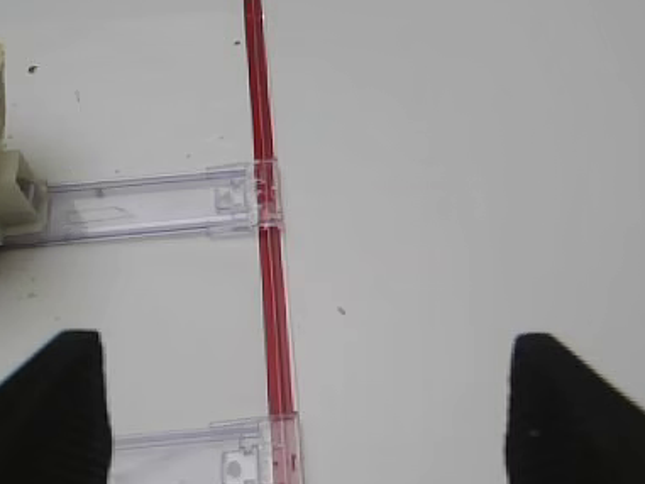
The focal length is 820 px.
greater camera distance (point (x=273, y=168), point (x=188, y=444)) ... point (x=273, y=168)
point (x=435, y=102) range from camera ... 433mm
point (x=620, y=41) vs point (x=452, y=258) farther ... point (x=620, y=41)
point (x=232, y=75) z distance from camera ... 445mm
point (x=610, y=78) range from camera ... 438mm
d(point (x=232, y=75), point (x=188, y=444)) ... 201mm
